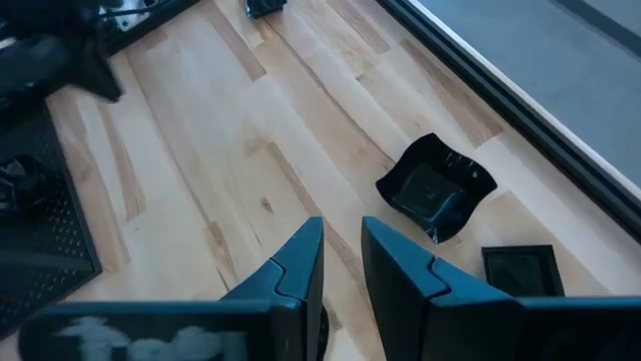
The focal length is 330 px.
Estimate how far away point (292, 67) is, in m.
0.446
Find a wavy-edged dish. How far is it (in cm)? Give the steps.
Position in the image: (437, 193)
Opposite edges: (401, 156), (471, 215)
Size in pixels = √((471 − 401)² + (215 − 156)²) = 92 px
Physical size ≈ 8.8 cm
Depth = focal length × physical size ÷ size in pixels = 330 × 8.8 ÷ 92 = 31.6 cm
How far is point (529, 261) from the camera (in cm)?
30.2
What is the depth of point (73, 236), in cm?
41.0
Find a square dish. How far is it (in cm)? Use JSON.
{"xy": [521, 269], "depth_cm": 30.1}
